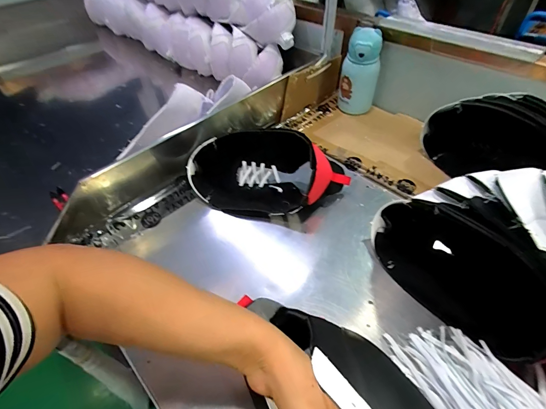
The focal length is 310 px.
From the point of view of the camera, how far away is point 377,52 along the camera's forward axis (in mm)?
645

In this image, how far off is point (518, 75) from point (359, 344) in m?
0.577

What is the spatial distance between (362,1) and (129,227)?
2570 millimetres

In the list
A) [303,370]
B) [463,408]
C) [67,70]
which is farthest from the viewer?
[67,70]

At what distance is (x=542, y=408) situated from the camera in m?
0.328

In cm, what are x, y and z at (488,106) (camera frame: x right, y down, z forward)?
(35.2, -16.1, 50.5)

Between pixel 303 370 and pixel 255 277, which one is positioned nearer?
pixel 303 370

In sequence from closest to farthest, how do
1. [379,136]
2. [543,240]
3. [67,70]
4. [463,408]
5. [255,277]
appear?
[543,240], [463,408], [255,277], [379,136], [67,70]

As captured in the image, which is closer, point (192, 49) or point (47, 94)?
point (192, 49)

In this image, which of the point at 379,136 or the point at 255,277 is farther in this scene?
the point at 379,136

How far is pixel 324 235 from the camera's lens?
524 mm

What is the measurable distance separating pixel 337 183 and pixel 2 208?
2.005 ft

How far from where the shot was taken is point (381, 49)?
2.137 ft

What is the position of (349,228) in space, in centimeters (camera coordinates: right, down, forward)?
(13.1, 4.0, 52.7)

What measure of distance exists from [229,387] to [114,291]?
0.649 ft

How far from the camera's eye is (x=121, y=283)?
0.270m

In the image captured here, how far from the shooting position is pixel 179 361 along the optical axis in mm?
396

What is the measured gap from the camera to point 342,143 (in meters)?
0.689

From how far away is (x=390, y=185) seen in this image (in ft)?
1.907

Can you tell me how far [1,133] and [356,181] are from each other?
2.818ft

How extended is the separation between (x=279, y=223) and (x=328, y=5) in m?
0.489

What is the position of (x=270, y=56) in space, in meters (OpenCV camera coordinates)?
(-0.006, -0.372, 0.780)

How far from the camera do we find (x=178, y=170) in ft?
1.978
